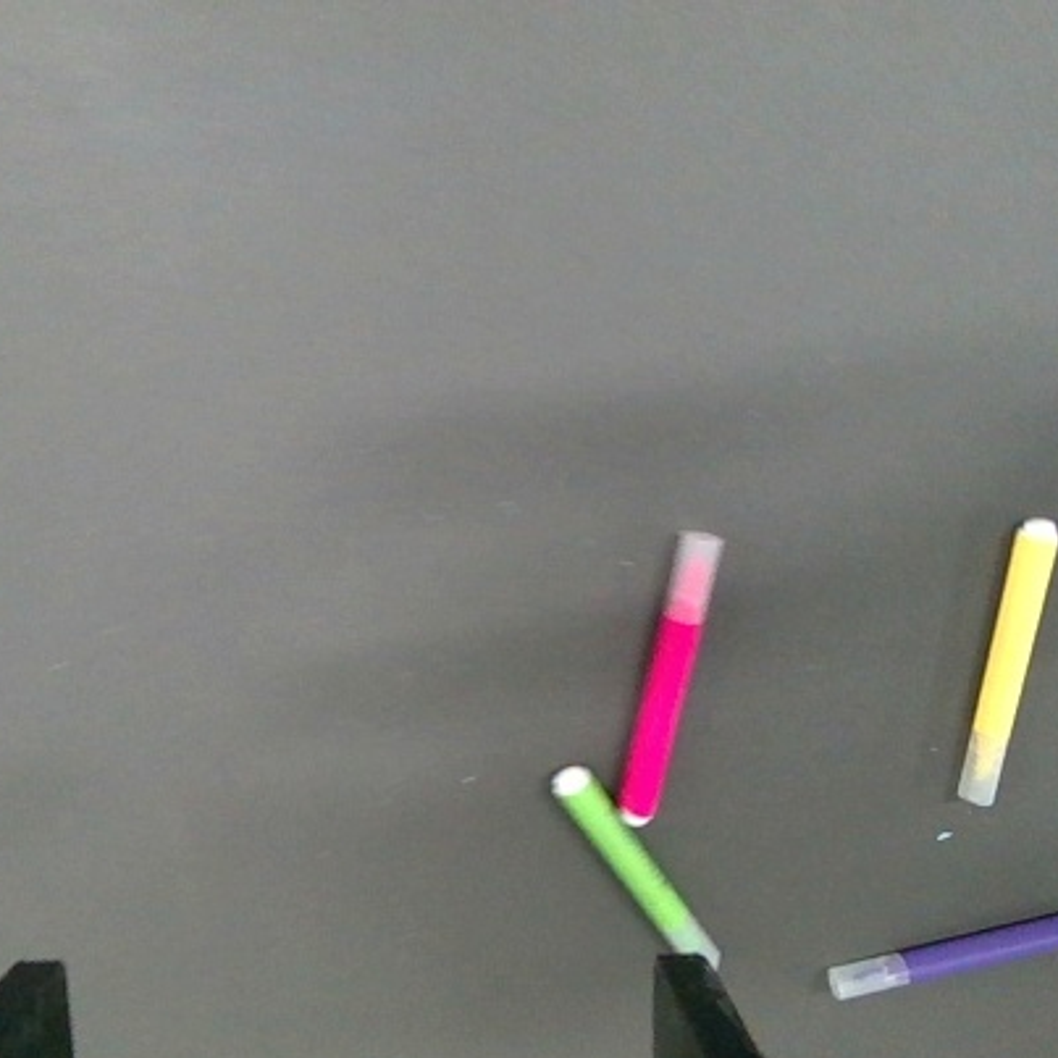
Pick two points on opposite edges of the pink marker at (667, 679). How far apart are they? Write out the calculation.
Actual size ≈ 13.2 cm
Endpoints: (631, 825), (704, 535)
Apparent size = √((704 - 631)² + (825 - 535)²) = 299 px
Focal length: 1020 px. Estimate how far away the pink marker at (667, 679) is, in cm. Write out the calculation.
Distance from the camera = focal length · actual size / apparent size = 1020 · 13.2 / 299 = 45.0 cm
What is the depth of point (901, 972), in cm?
50.0
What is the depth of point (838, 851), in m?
0.480
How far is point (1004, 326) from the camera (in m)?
0.392
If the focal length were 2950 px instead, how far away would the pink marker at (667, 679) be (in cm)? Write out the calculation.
Distance from the camera = focal length · actual size / apparent size = 2950 · 13.2 / 299 = 130.2 cm
